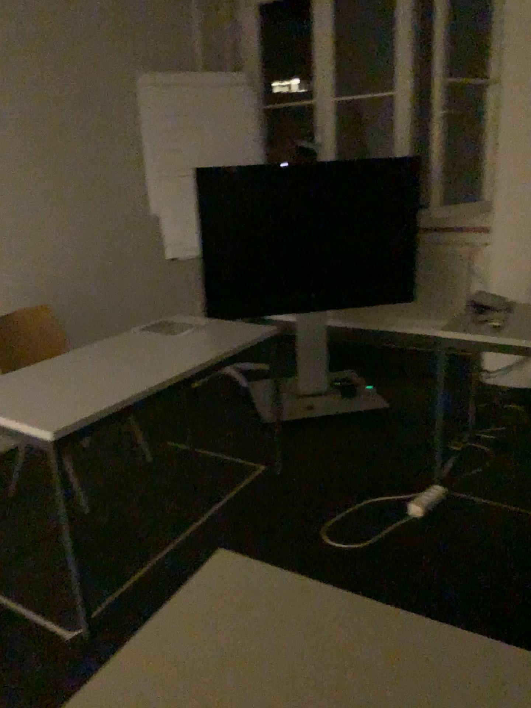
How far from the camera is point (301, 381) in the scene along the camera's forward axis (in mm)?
3865

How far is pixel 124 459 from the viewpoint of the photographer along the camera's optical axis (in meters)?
3.01

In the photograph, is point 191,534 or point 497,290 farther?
point 497,290

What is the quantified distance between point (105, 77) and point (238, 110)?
2.67 feet

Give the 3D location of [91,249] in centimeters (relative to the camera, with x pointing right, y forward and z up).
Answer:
(-104, 356, 58)

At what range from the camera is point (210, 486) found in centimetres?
273

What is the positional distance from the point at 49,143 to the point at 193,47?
1.54 metres

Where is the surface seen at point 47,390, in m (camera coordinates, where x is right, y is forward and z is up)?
(-0.74, 2.01, -0.15)

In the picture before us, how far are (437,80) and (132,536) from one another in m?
3.20

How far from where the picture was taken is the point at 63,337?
10.9 ft

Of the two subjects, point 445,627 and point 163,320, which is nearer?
point 445,627

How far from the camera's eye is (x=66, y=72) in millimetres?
3281

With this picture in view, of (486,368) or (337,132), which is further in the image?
(337,132)

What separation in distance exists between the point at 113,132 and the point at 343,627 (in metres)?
3.37

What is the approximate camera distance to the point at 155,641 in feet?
3.01

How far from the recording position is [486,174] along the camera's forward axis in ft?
12.6

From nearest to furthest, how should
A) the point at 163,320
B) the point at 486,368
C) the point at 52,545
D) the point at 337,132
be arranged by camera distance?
the point at 52,545, the point at 163,320, the point at 486,368, the point at 337,132

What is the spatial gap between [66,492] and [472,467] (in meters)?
1.90

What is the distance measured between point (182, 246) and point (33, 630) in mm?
2318

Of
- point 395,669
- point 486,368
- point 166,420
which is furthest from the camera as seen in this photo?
point 486,368

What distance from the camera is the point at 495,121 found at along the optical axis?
12.2 ft

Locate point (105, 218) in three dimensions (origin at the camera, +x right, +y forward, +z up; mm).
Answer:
(-973, 3619, 781)

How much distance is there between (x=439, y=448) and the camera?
2.98 metres
